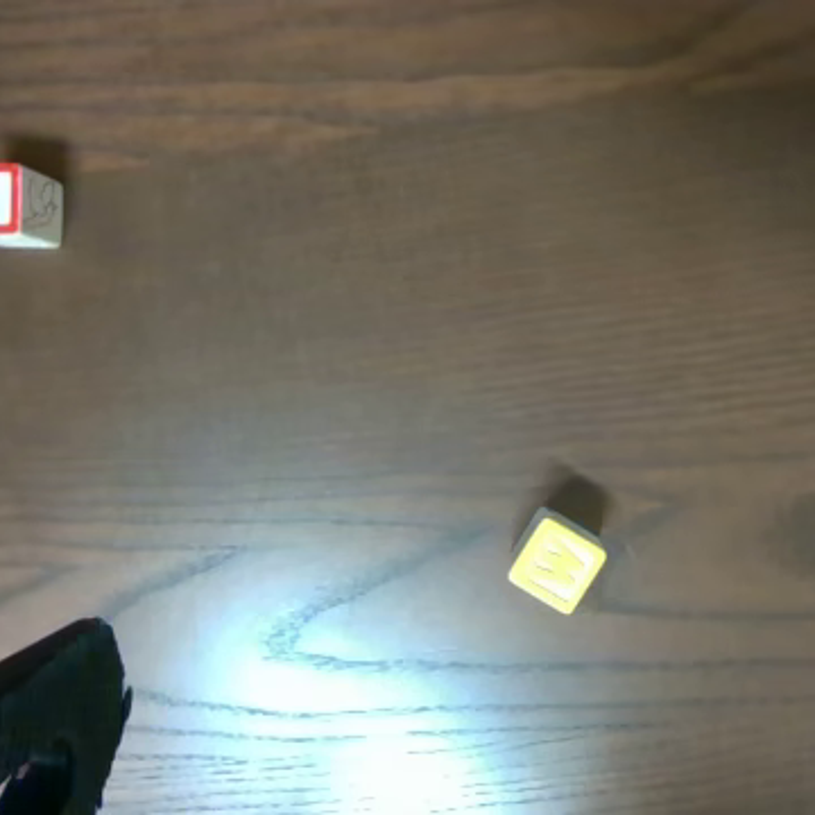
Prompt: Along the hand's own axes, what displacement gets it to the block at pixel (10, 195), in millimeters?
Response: left by 193, up by 24, forward by 240

